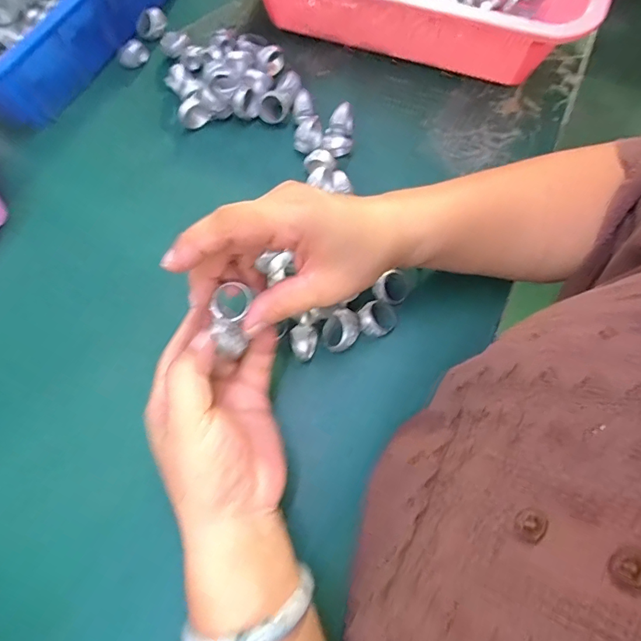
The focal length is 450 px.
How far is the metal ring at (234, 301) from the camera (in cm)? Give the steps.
Edges: (239, 283), (225, 319)
Real span: about 2.2 cm
Span in pixels = sqrt((239 - 225)^2 + (319 - 283)^2) = 39 px
Depth = focal length * real span / span in pixels = 450 * 2.2 / 39 = 25.4 cm
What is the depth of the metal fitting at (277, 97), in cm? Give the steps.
Edges: (300, 77), (261, 121)
Real span: about 5.2 cm
Span in pixels = sqrt((300 - 261)^2 + (121 - 77)^2) = 59 px
Depth = focal length * real span / span in pixels = 450 * 5.2 / 59 = 39.7 cm
